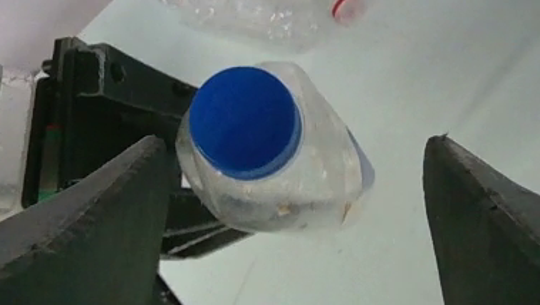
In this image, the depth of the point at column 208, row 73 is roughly 65 cm.
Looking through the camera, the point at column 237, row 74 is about 16 cm away.
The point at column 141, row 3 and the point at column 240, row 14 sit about 17 cm from each other.
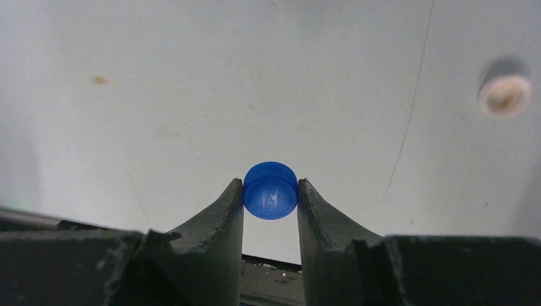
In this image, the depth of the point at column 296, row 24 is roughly 22 cm.
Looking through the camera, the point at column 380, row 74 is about 22 cm away.
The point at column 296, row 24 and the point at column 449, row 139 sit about 16 cm from each other.
